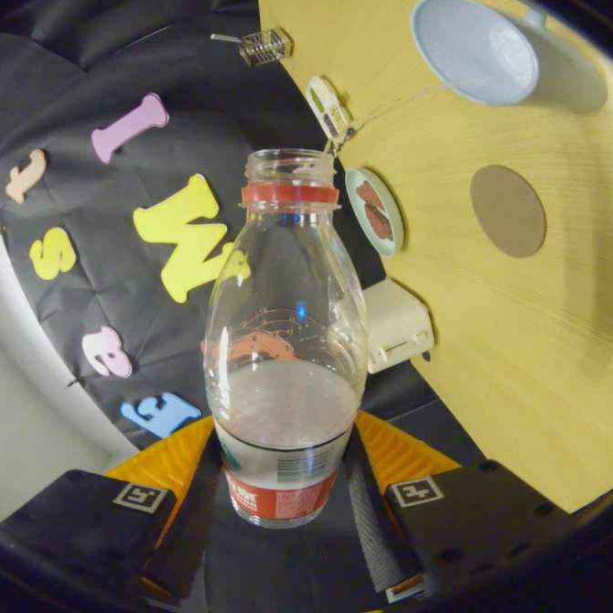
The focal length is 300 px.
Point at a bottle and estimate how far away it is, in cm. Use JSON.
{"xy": [288, 317], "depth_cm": 8.5}
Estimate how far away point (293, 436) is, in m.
0.088
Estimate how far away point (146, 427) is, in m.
1.108
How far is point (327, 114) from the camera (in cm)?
46.0
